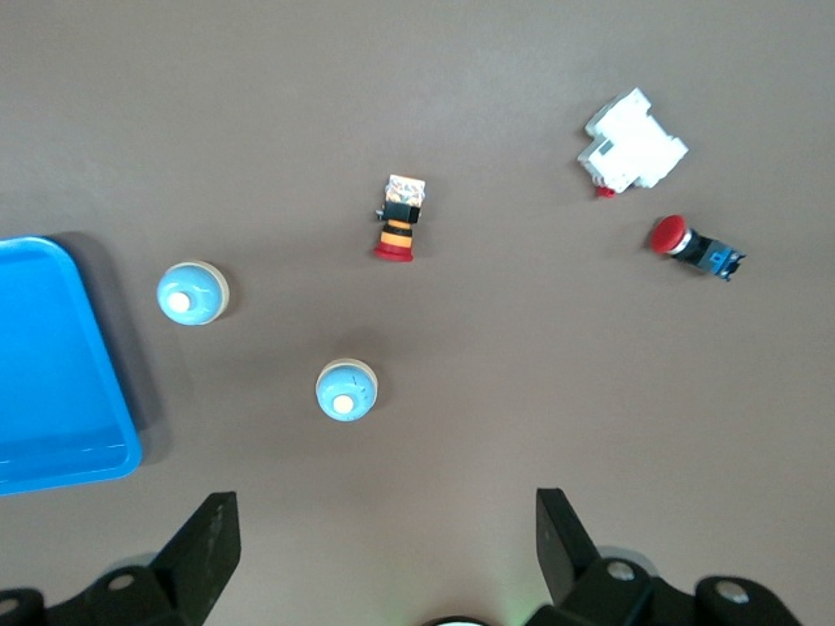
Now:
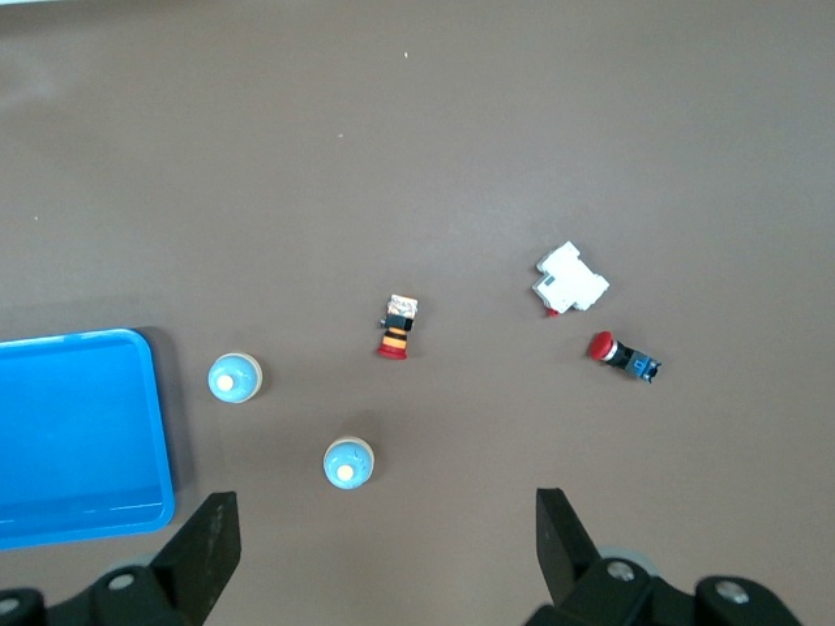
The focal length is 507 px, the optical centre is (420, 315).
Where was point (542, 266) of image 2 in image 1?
[594, 128]
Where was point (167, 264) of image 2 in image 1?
[78, 143]
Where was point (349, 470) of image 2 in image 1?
[347, 400]
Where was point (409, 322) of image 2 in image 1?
[414, 212]
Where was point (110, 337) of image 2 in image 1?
[17, 248]
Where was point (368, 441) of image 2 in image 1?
[369, 363]
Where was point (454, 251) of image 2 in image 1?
[473, 109]
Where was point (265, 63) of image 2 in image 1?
out of view
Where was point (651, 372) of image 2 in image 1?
[731, 267]
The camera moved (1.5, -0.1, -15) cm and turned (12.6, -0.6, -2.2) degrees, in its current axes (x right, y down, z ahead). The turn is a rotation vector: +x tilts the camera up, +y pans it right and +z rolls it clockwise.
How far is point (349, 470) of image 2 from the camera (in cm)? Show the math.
Same point in image 1: (347, 400)
Lens distortion: small
Corrected for the turn = (347, 400) rotated by (-12.6, 0.6, 2.2) degrees = (342, 518)
Shift in y = 518 - 470 = 48 px
Pixels from centre = 518 - 315 = 203 px
Depth = (focal length * move down - pixels from centre * move ahead) / shift = (507 * (-0.1) - 203 * (-15)) / 48 = (-50.7 - (-3045)) / 48 = 2994.3 / 48 = 62.4 cm
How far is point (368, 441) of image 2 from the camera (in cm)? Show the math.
Same point in image 1: (369, 363)
Lens distortion: small
Corrected for the turn = (369, 363) rotated by (-12.6, 0.6, 2.2) degrees = (368, 478)
Shift in y = 478 - 441 = 37 px
Pixels from centre = 478 - 315 = 163 px
Depth = (focal length * move down - pixels from centre * move ahead) / shift = (507 * (-0.1) - 163 * (-15)) / 37 = (-50.7 - (-2445)) / 37 = 2394.3 / 37 = 64.7 cm
